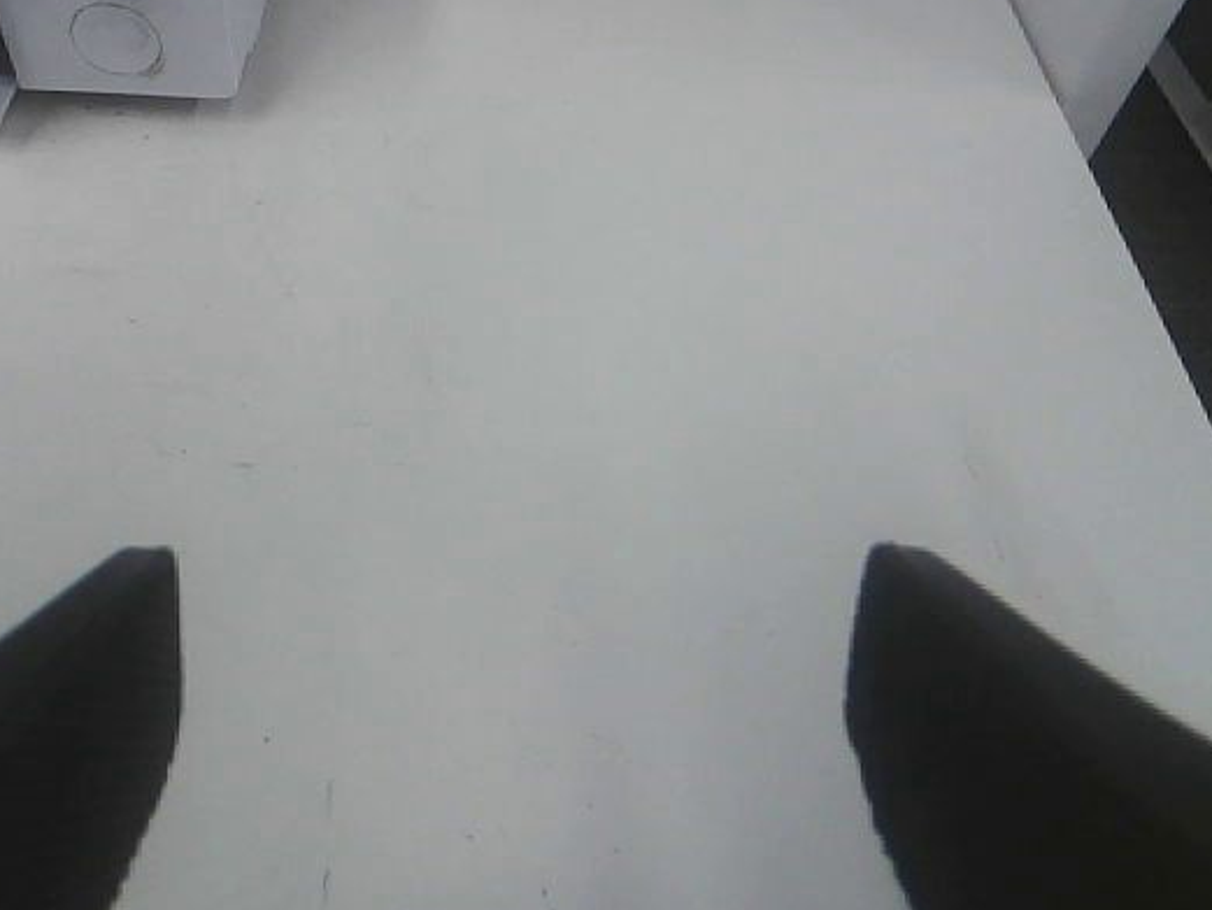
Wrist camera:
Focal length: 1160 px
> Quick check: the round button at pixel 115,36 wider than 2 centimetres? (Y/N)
Y.
